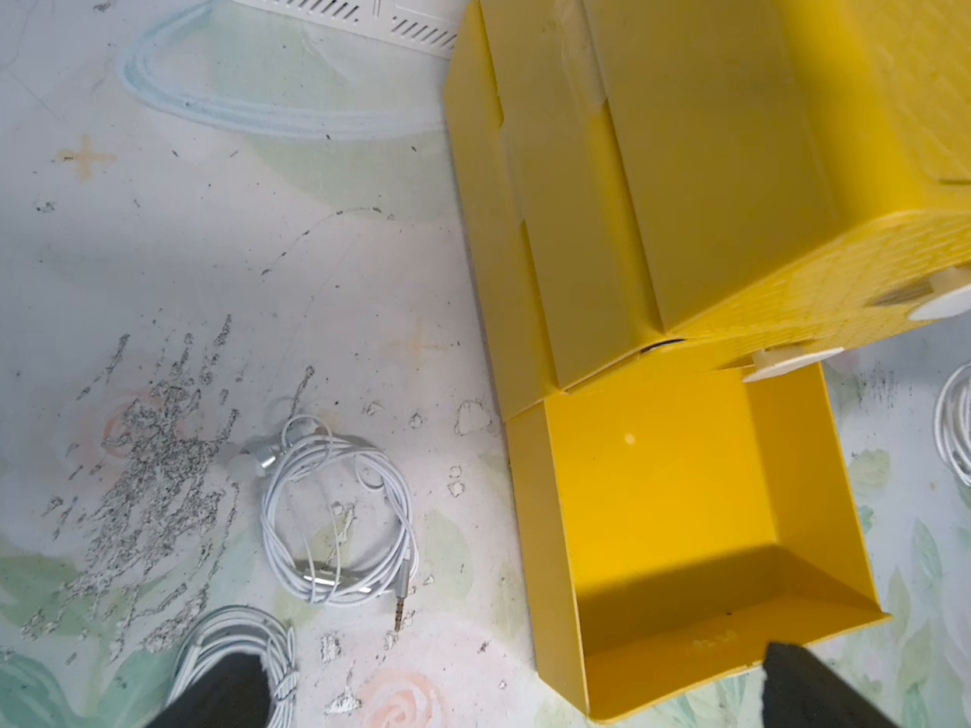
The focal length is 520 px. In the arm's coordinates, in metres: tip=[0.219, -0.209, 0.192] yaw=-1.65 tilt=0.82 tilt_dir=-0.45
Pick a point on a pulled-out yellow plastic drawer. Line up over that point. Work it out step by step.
Pulled-out yellow plastic drawer: at (681, 490)
Where the gripper would land: (377, 572)
Offset right in the picture ≈ 0.183 m
Offset up in the picture ≈ 0.040 m
Picture right, in the arm's axes = (cos(yaw), sin(yaw)) = (cos(-1.65), sin(-1.65)) = (-0.079, -0.997)
Picture up, in the arm's axes = (-sin(yaw), cos(yaw)) = (0.997, -0.079)
Move = offset right * picture right + offset up * picture up = 0.183 * (-0.079, -0.997) + 0.040 * (0.997, -0.079) = (0.025, -0.186) m
Goal = tip + move = (0.219, -0.209) + (0.025, -0.186) = (0.244, -0.395) m
Distance to move = sqrt(0.025^2 + (-0.186)^2) = 0.188 m
Already lined up (within 0.02 m)? 0.188 >= 0.02, so no
